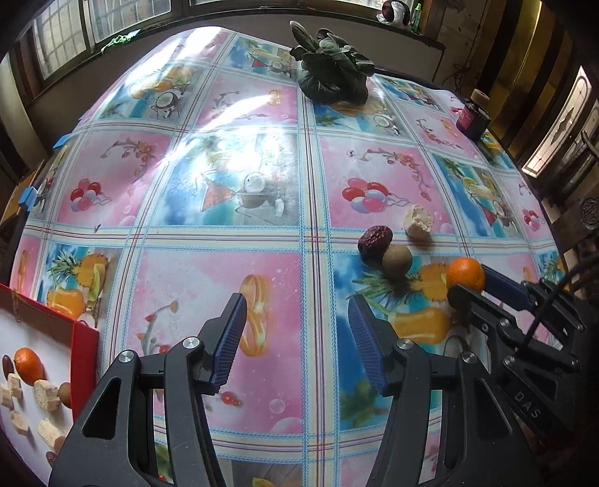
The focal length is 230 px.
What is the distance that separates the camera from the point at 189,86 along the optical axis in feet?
0.79

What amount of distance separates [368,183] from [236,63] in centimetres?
30.5

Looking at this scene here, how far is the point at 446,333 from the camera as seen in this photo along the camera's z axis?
0.14 meters

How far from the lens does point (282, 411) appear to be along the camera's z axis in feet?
0.37

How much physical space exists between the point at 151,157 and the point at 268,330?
0.22 m

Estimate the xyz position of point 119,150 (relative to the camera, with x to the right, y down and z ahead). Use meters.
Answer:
(-0.205, -0.109, 0.191)

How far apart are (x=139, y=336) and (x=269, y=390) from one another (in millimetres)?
98

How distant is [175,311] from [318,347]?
0.10m

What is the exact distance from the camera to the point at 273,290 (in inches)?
5.92

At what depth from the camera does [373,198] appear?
0.20 m

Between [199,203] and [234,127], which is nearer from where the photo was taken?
[199,203]

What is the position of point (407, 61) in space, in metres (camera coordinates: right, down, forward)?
(0.605, -0.997, 0.852)

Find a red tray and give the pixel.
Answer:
(85,360)

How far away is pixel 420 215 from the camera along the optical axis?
0.569 ft

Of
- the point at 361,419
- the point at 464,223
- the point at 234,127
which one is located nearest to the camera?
the point at 361,419

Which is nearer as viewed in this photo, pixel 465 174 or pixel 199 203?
pixel 199 203

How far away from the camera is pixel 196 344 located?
74 millimetres

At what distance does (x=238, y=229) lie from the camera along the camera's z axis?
0.17m
